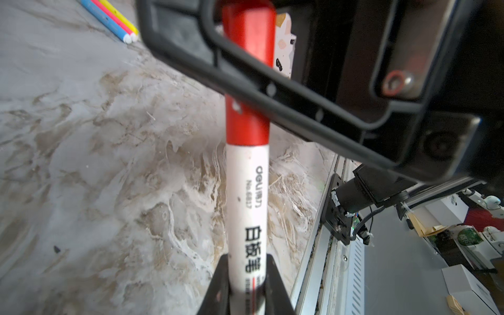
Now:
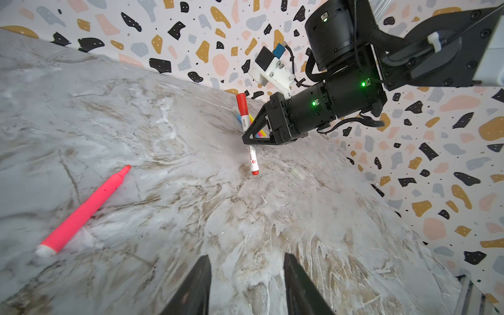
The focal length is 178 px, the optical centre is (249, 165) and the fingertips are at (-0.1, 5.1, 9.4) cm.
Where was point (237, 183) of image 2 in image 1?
[102, 101]
